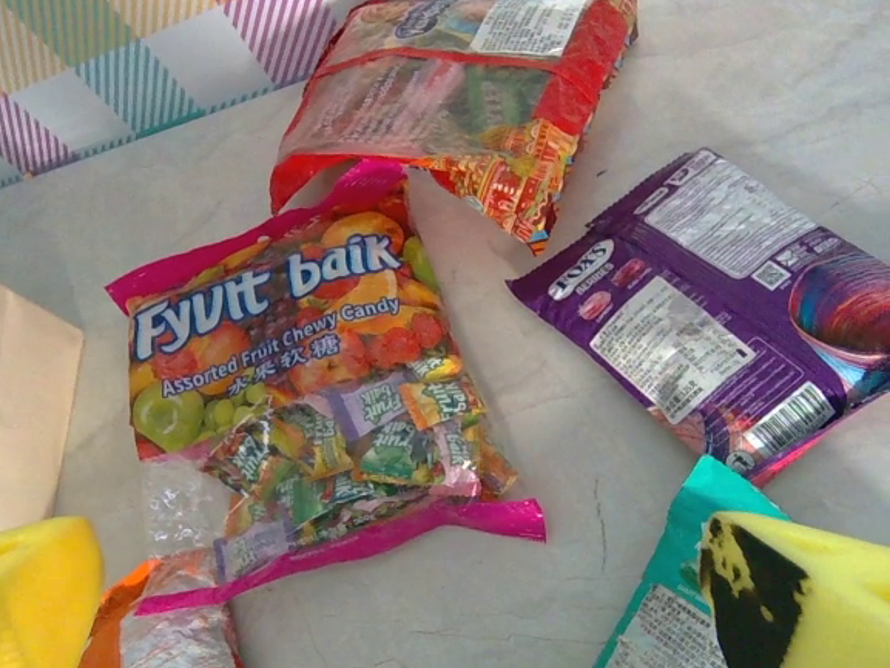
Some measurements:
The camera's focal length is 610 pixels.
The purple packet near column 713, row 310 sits 24.8 cm from the gripper's fingertips.
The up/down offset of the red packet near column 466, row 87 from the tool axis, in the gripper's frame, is 3.6 cm up.
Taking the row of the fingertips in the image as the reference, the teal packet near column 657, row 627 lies below it.
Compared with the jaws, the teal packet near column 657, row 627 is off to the right.
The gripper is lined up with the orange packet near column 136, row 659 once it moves 13.3 cm left and 22.4 cm down.
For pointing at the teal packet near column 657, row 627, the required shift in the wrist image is down.
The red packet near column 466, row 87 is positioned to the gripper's right.
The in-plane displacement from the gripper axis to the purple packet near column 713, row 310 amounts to 15.1 cm right and 5.0 cm down.
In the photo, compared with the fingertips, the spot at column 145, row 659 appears lower.
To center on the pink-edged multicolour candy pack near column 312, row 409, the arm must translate left.
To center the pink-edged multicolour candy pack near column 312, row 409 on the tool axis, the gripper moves 4.2 cm left and 10.9 cm down.
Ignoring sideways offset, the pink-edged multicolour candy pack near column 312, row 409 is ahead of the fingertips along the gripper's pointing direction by 19.4 cm.
